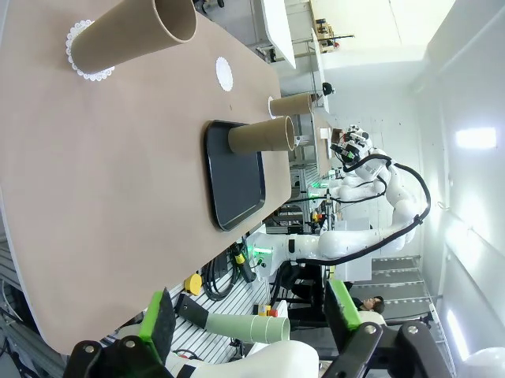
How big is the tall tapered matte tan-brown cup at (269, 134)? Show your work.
Real span: about 16.8 cm
Opposite edges: (228, 137), (293, 133)
Span in the image = sqrt((293 - 228)^2 + (137 - 133)^2) = 65 px
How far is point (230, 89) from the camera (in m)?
0.756
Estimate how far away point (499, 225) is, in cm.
227.6
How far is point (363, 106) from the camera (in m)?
5.332
